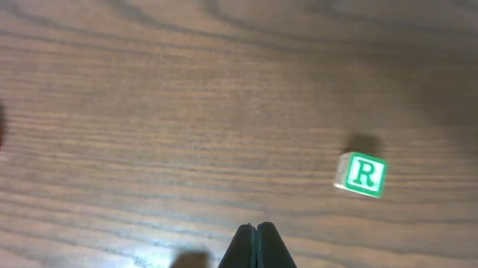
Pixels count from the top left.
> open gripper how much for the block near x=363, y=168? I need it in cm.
3.7 cm
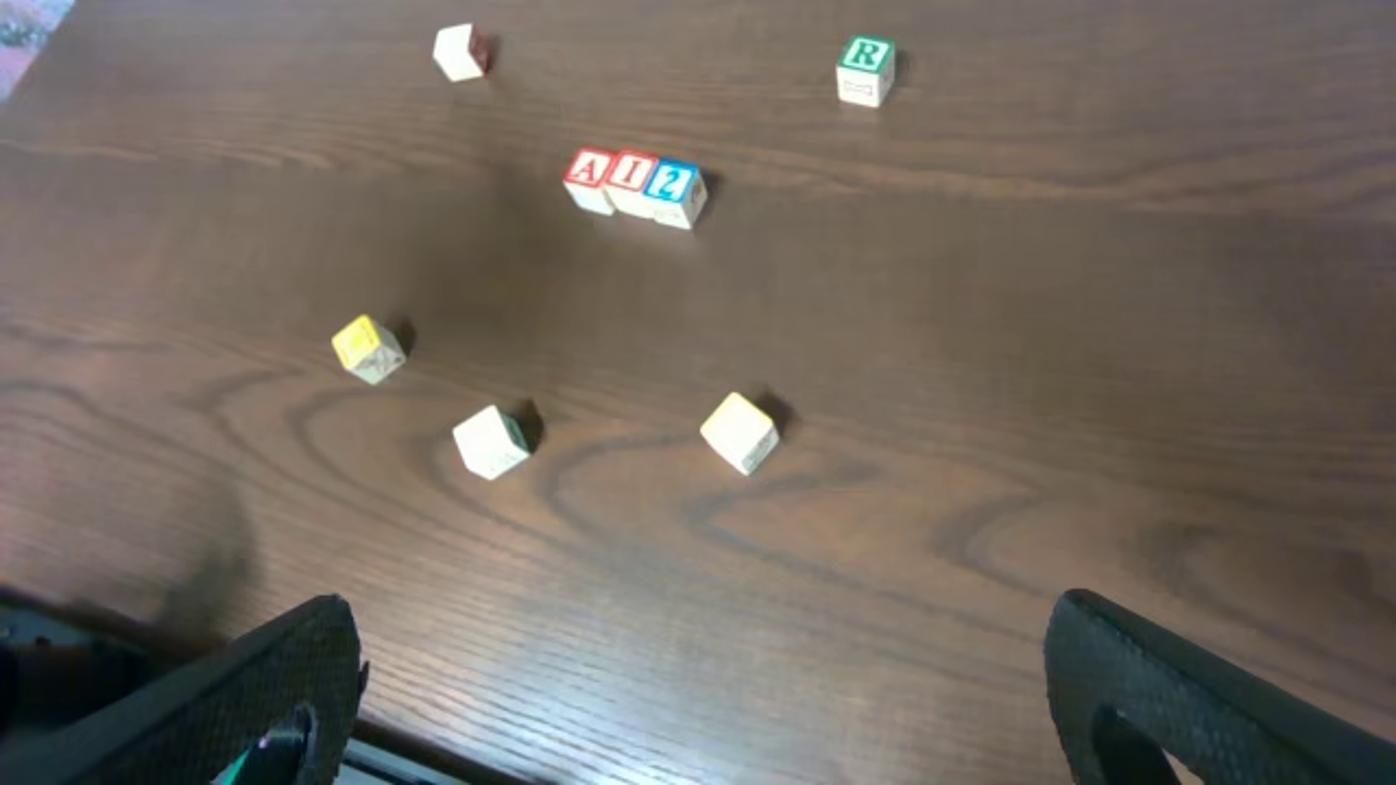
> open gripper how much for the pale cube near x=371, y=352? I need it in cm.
4.4 cm
